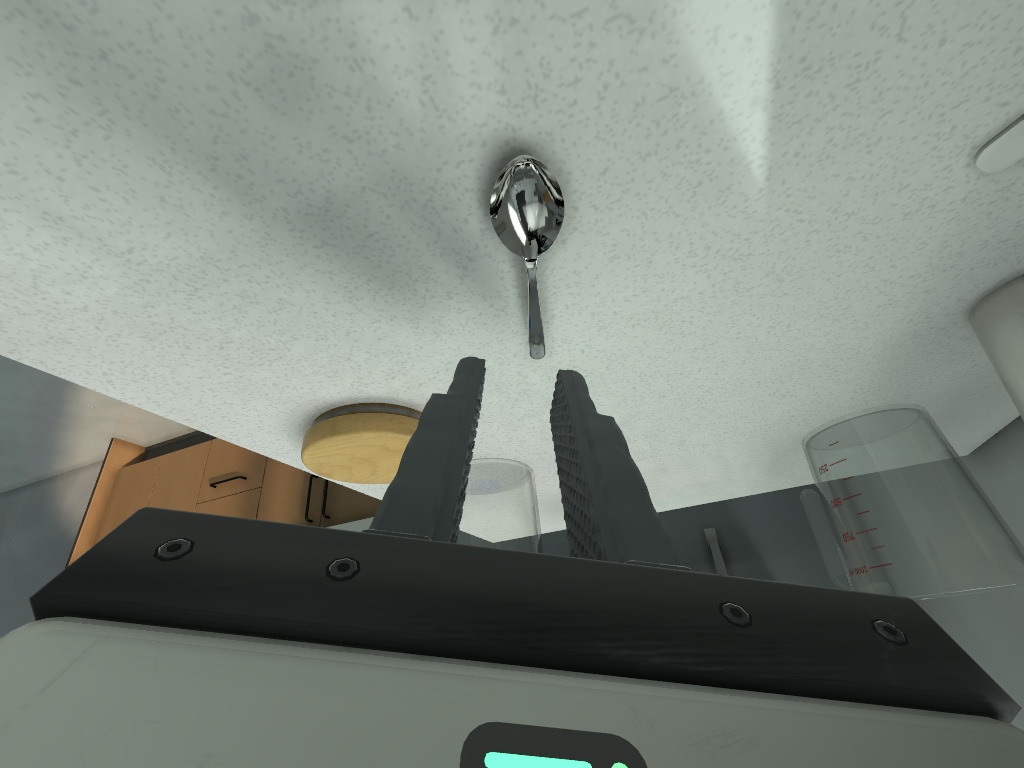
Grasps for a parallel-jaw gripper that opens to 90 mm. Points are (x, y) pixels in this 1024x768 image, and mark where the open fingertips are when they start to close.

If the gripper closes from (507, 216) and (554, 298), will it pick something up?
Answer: No

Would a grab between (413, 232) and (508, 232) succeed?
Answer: No

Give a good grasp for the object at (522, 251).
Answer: [[500, 270], [562, 256]]

